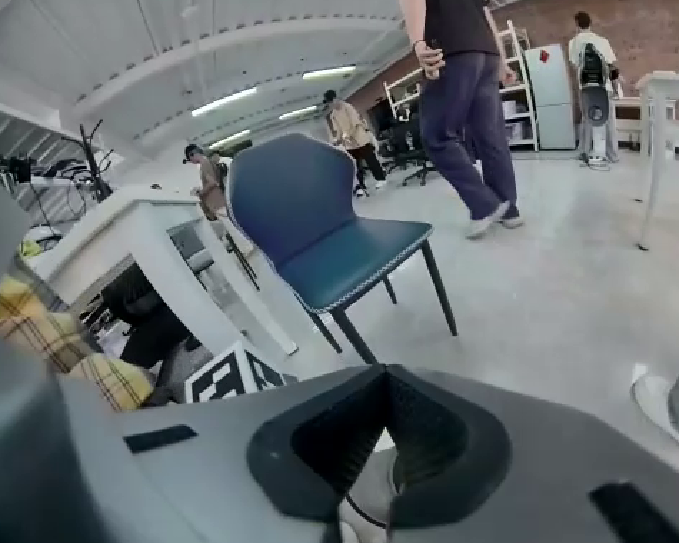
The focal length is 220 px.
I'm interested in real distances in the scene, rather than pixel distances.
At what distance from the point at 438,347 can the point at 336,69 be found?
5252mm

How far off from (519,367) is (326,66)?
5946 millimetres

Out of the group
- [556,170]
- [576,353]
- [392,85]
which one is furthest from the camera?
[392,85]

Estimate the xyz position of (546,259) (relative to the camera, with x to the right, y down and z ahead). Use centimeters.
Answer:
(92.8, -4.7, 70.2)

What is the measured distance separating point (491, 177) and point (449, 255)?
0.512 meters

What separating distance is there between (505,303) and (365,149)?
3.033 m

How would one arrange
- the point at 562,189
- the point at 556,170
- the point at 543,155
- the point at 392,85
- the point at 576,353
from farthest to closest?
the point at 392,85 → the point at 543,155 → the point at 556,170 → the point at 562,189 → the point at 576,353

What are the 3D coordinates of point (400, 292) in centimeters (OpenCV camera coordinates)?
(29.8, 10.4, 102.4)

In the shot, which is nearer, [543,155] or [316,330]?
[316,330]

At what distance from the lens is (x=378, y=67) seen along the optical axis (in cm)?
412.7

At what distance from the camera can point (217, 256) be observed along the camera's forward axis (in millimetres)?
865

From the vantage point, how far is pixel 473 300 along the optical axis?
2.500 feet

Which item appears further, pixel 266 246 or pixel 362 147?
pixel 362 147

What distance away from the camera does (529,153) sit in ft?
6.734

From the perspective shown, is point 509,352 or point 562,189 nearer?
point 509,352

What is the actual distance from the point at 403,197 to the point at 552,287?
196.6 cm

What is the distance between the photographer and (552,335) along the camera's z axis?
0.473 metres

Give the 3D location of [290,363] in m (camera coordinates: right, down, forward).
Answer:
(-0.234, 0.426, 0.984)

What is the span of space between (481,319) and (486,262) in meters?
0.373

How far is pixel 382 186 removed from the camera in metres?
3.323

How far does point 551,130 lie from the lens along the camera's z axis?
1.720 meters

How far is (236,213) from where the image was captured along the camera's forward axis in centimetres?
63.2

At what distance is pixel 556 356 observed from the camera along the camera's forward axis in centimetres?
42.0
